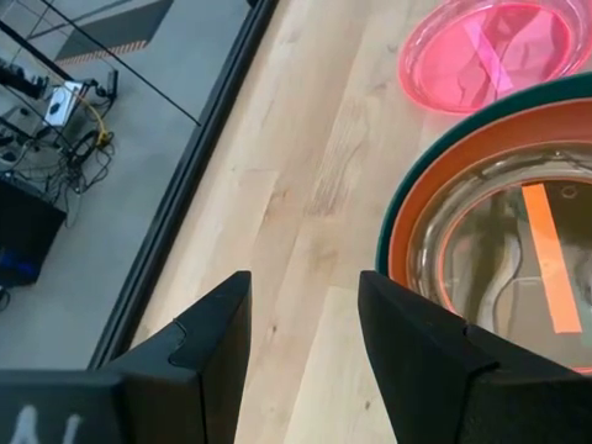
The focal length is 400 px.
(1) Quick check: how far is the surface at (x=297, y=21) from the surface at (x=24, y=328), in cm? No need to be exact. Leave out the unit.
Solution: 248
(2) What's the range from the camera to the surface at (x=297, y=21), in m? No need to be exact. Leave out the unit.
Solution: 0.55
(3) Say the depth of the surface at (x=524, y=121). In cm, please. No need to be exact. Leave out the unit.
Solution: 27
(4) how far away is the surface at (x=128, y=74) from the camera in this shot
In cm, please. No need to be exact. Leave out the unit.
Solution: 305
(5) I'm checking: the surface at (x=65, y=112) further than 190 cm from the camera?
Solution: yes
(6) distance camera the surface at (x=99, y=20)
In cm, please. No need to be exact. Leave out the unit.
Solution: 393
